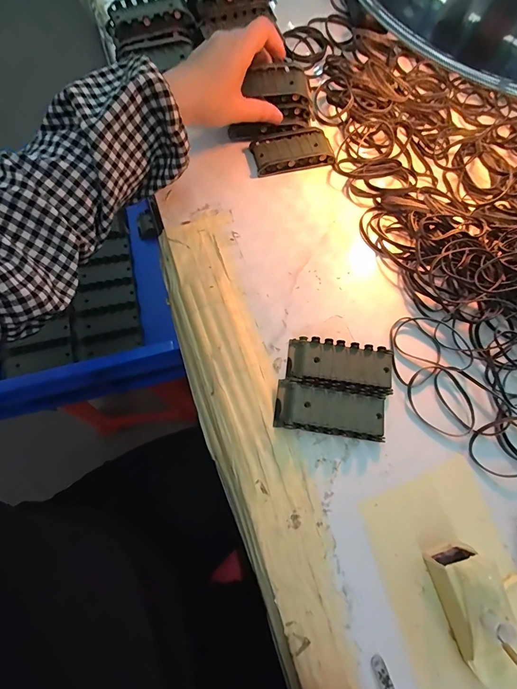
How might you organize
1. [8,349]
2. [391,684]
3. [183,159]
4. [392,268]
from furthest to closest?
[8,349] → [392,268] → [183,159] → [391,684]

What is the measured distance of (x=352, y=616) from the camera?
0.847 ft

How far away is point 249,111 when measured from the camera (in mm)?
355

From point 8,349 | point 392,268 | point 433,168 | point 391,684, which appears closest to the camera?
point 391,684

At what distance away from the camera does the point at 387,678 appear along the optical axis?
0.245 m

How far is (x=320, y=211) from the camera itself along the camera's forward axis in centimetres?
38.0

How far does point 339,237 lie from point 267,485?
0.267 meters

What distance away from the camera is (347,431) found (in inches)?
11.25

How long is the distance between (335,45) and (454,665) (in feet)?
2.246

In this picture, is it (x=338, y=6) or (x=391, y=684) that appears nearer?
(x=391, y=684)

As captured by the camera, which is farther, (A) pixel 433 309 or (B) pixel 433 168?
(B) pixel 433 168

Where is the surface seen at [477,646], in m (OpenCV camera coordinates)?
(0.149, 0.206, 0.227)

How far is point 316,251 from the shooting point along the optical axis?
1.185 feet

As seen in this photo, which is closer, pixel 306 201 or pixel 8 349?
pixel 306 201

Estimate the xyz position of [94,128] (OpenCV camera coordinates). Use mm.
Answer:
(-132, -174, 268)

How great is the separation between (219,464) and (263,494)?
0.046 m

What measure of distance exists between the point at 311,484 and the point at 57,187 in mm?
329

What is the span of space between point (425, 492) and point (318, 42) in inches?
22.38

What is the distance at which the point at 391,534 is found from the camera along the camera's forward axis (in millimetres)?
277

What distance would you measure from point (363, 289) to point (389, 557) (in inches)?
9.59

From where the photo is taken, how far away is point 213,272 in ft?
1.127

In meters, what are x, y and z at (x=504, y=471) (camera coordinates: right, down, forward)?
(0.216, 0.112, 0.293)

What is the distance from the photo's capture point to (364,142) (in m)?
0.396
